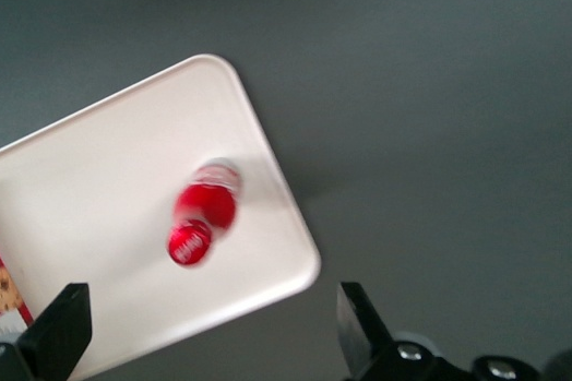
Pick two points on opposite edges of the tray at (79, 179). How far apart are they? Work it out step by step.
Actual size ~ 31.3 cm
Edges: (16, 283), (274, 160)
Size in pixels = sqrt((274 - 16)**2 + (283 - 160)**2) = 286 px
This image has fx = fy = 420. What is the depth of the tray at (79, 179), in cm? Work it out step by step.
Depth = focal length * actual size / size in pixels = 420 * 31.3 / 286 = 46.0 cm
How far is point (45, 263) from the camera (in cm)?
45.7
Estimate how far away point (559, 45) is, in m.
0.42
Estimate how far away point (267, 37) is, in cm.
42.7
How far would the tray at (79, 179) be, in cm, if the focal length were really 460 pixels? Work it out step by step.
Depth = focal length * actual size / size in pixels = 460 * 31.3 / 286 = 50.3 cm
